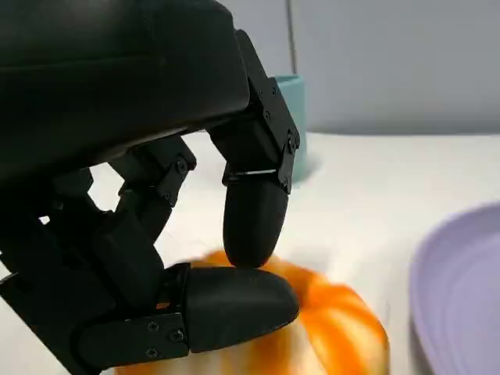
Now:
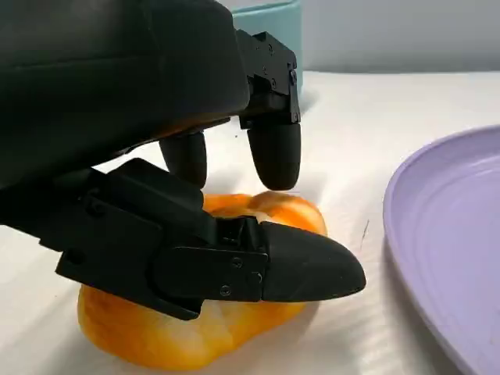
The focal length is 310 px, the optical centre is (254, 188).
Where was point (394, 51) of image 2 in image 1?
[391, 115]
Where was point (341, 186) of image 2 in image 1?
[355, 261]
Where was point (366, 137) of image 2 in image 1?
[374, 204]
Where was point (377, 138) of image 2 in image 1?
[385, 206]
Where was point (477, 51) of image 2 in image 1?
[469, 115]
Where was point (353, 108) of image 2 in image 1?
[357, 173]
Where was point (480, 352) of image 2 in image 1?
out of view
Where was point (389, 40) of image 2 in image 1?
[385, 105]
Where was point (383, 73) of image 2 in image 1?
[381, 134]
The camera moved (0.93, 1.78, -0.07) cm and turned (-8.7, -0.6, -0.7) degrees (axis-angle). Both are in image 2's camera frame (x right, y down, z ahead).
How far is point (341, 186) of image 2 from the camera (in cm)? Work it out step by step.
In image 1: (355, 261)
Lens distortion: small
Corrected for the turn = (355, 261) rotated by (8.7, 0.6, 0.7) degrees = (356, 214)
Parallax in y = 214 - 186 = 28 px
Pixels from centre = 214 - 188 = 26 px
Depth = (focal length * move down - pixels from centre * move ahead) / parallax = (310 * 1.78 - 26 * (-0.07)) / 28 = (551.8 - (-1.82)) / 28 = 553.62 / 28 = 19.8 cm
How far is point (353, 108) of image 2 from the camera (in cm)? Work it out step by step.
In image 1: (357, 173)
Lens distortion: small
Corrected for the turn = (357, 173) rotated by (8.7, 0.6, 0.7) degrees = (363, 126)
Parallax in y = 126 - 108 = 18 px
Pixels from centre = 126 - 188 = -62 px
Depth = (focal length * move down - pixels from centre * move ahead) / parallax = (310 * 1.78 - (-62) * (-0.07)) / 18 = (551.8 - 4.34) / 18 = 547.46 / 18 = 30.4 cm
